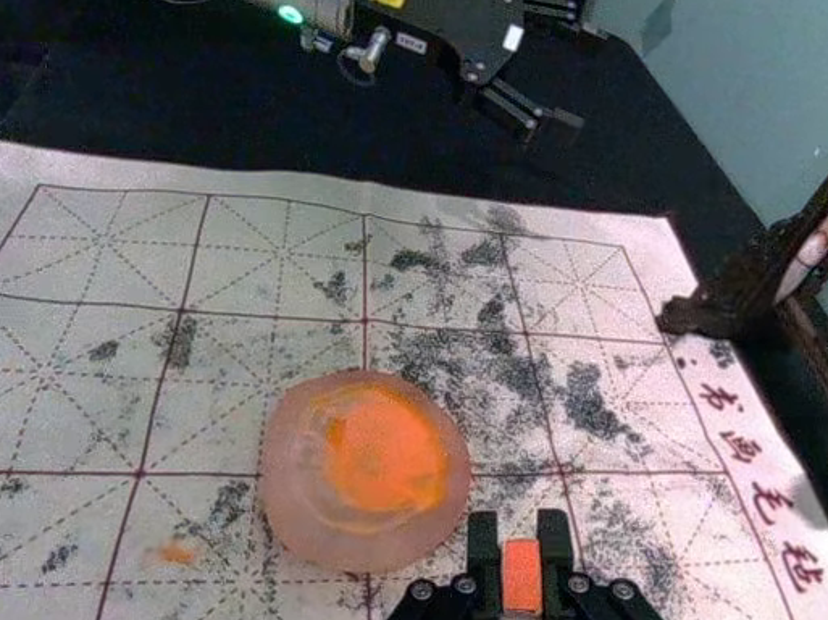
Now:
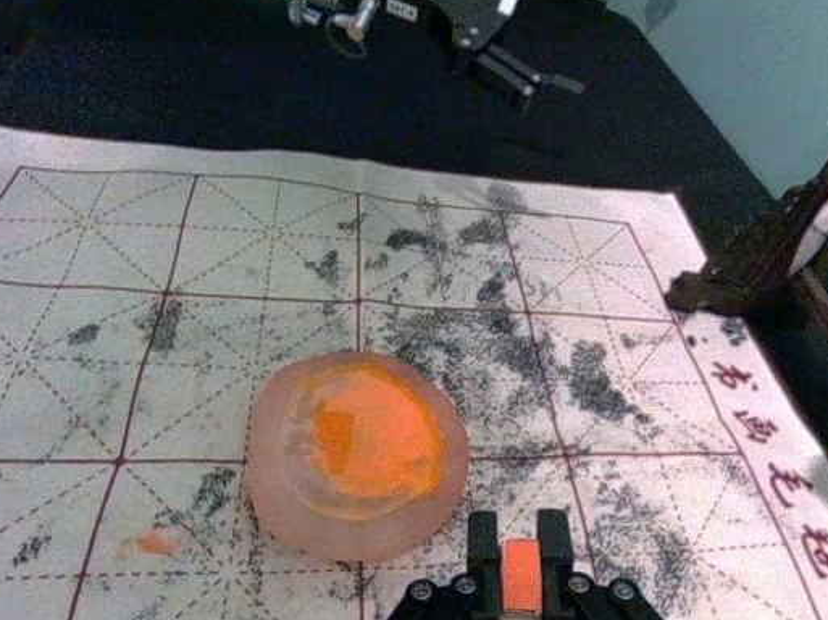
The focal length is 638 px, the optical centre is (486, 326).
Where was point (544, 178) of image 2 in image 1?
[542, 202]
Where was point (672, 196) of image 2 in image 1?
[665, 220]
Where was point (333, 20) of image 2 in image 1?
[346, 52]
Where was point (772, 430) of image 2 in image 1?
[756, 450]
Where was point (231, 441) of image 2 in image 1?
[245, 456]
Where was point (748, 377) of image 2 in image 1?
[734, 398]
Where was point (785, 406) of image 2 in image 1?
[769, 427]
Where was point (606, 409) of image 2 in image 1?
[599, 428]
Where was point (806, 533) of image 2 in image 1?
[786, 550]
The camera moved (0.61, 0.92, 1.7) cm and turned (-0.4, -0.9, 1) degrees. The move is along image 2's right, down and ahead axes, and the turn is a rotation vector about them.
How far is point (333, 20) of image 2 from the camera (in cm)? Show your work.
In image 1: (346, 52)
Lens distortion: small
With the camera's turn undone = (346, 52) rotated by (0.4, 0.9, -1) degrees = (351, 50)
Parallax in y = 50 - 20 = 30 px
Pixels from centre = 50 - 326 = -276 px
Depth = (focal length · move down - pixels from centre · move ahead) / parallax = (638 · 0.92 - (-276) · 1.7) / 30 = (586.96 - (-469.2)) / 30 = 1056.16 / 30 = 35.2 cm
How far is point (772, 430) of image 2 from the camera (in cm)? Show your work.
In image 1: (756, 450)
Lens distortion: small
With the camera's turn undone = (756, 450) rotated by (0.4, 0.9, -1) degrees = (770, 441)
Parallax in y = 441 - 430 = 11 px
Pixels from centre = 441 - 326 = 115 px
Depth = (focal length · move down - pixels from centre · move ahead) / parallax = (638 · 0.92 - 115 · 1.7) / 11 = (586.96 - 195.5) / 11 = 391.46 / 11 = 35.6 cm
